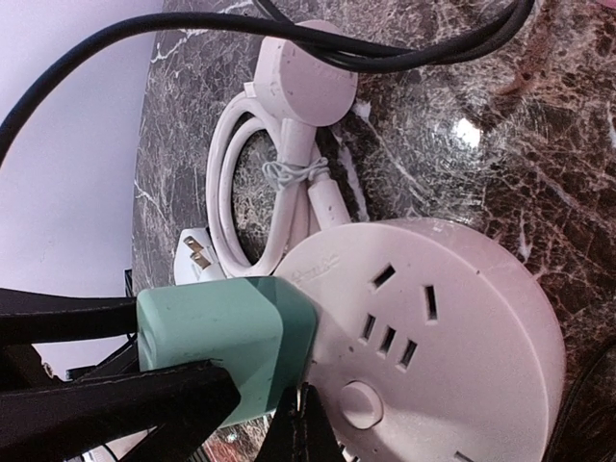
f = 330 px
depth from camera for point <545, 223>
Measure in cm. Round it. 7
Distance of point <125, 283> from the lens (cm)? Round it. 53
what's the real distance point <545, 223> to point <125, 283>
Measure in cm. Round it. 60
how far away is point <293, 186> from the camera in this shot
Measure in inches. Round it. 4
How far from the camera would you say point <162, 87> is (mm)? 298
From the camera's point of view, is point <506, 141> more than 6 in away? No.
